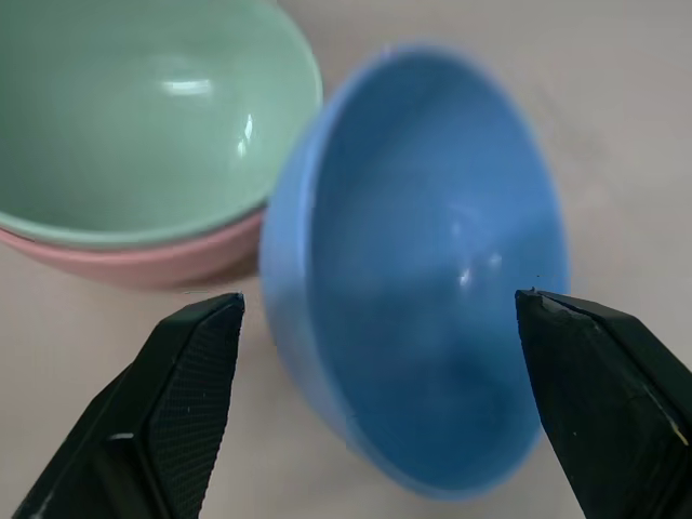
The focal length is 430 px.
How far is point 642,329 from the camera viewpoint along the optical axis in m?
0.07

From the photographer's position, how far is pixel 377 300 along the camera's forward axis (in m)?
0.17

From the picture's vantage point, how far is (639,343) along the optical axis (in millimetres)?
68

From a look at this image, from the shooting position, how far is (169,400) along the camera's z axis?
0.06 m

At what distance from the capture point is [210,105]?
0.20 m

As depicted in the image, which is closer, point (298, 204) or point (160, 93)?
point (298, 204)

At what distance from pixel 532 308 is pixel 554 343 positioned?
0.01m

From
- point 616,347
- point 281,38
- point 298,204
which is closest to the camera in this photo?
point 616,347

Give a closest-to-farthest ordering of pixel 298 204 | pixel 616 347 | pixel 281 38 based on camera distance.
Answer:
1. pixel 616 347
2. pixel 298 204
3. pixel 281 38

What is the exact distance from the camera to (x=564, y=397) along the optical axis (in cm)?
7.9

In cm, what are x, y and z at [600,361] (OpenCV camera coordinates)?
(4.2, 1.7, 6.8)

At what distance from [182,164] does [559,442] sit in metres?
0.18

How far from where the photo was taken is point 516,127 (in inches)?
6.70

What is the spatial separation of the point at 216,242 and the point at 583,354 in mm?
99

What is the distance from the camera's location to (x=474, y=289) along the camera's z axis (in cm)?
18.0

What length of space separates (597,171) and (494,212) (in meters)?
0.12

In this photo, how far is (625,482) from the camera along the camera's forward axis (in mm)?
64

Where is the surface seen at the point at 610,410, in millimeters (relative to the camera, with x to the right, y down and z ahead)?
(43, 24, 66)

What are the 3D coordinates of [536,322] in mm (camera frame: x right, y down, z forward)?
(42, 14, 91)

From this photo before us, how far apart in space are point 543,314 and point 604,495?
0.03 m

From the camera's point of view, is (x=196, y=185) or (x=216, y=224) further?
(x=196, y=185)

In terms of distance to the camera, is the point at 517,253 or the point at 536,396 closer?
the point at 536,396

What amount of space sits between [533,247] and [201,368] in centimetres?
15.4
